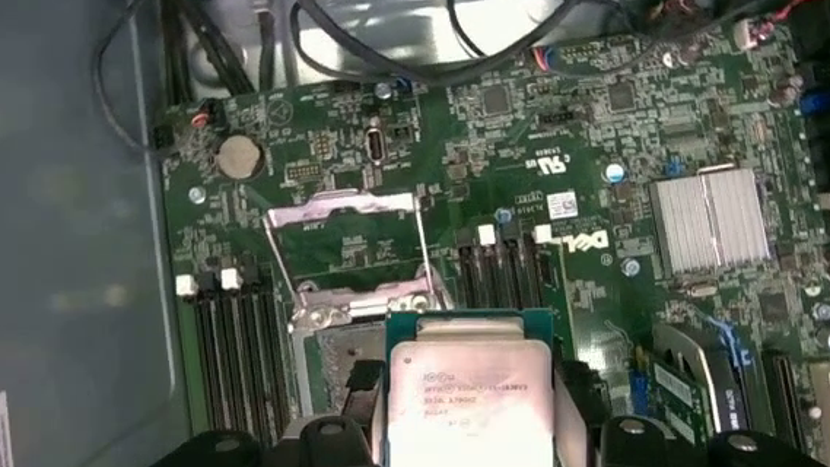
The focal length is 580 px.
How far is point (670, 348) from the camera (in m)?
0.22
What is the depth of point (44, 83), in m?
0.20
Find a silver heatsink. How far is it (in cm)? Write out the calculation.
Location: (708, 215)
Edge pixels: (659, 230), (760, 211)
Size in pixels = √((760 − 659)² + (230 − 211)²) = 103 px
Physical size ≈ 4.6 cm
Depth = focal length × physical size ÷ size in pixels = 580 × 4.6 ÷ 103 = 25.9 cm
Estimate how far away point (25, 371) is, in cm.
17.6
